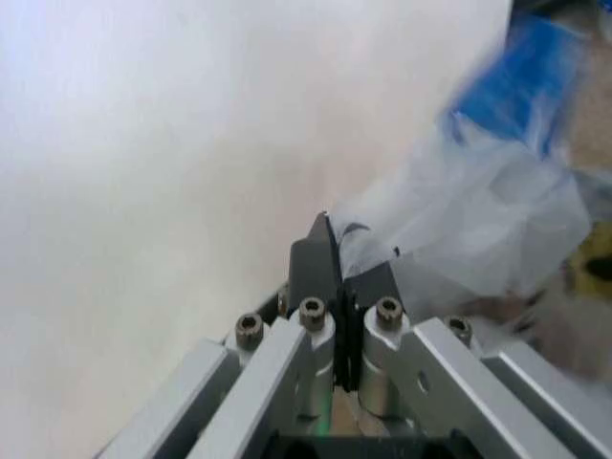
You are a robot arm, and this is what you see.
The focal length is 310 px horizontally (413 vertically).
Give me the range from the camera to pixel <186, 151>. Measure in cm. 37.7cm
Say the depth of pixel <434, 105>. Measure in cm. 57.4cm
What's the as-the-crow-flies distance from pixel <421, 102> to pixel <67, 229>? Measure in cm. 54.8cm
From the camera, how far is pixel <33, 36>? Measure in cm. 26.4cm
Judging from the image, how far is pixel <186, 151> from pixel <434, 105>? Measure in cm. 44.6cm
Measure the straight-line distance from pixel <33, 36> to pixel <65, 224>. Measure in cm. 14.8cm
